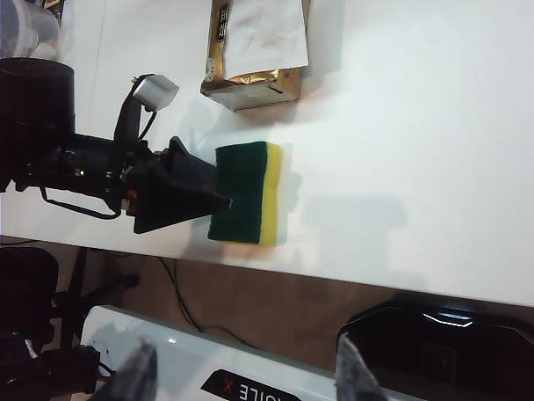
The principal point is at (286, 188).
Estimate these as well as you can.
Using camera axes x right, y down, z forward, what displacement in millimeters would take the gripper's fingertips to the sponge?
(-29, -59, 310)

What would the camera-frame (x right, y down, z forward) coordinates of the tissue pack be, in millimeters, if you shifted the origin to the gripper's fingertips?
(-2, -135, 288)

